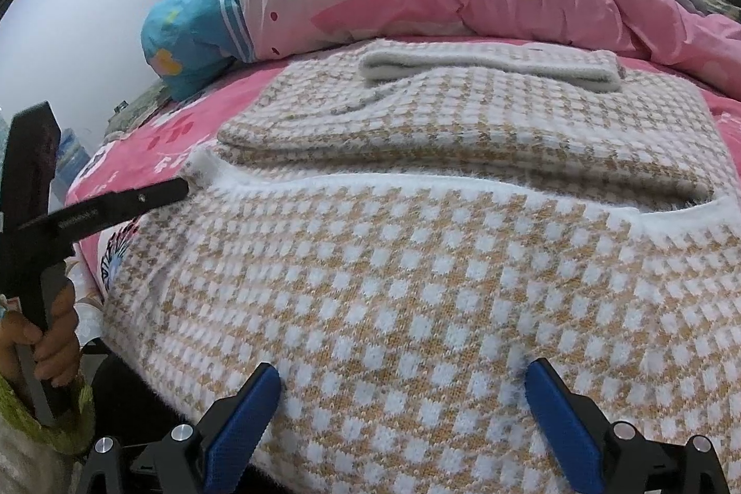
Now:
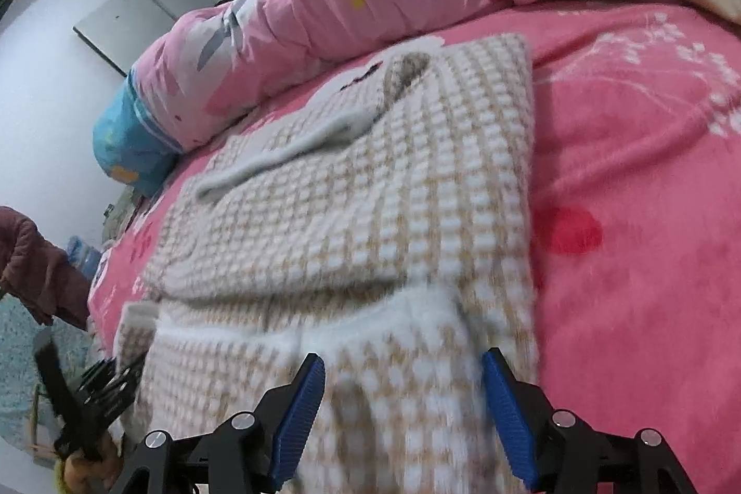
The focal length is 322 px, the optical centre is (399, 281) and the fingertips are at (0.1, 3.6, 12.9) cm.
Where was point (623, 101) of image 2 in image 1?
out of view
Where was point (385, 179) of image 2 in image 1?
[652, 130]
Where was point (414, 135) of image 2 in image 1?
[665, 113]
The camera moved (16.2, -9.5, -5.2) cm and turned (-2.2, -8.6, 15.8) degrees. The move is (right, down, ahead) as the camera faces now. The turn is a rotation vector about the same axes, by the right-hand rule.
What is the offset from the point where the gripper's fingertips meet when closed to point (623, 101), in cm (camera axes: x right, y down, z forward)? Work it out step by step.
In image 1: out of view, so can't triangulate
Estimated depth ~ 14.2 cm
Right of the camera ~ 14.2 cm
Down from the camera ~ -11.4 cm
Offset = (right, down, depth) - fingertips = (14.2, -11.4, 14.2) - (0.1, 3.6, 12.9) = (14.1, -15.0, 1.3) cm
Is that point where the fingertips would close? no
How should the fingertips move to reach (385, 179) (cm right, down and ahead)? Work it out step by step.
In image 1: (652, 130)
Lens distortion: too large to triangulate
Estimated depth ~ 16.7 cm
Right of the camera ~ -0.8 cm
Down from the camera ~ -5.5 cm
Offset = (right, down, depth) - fingertips = (-0.8, -5.5, 16.7) - (0.1, 3.6, 12.9) = (-0.9, -9.1, 3.8) cm
Is that point where the fingertips would close? no
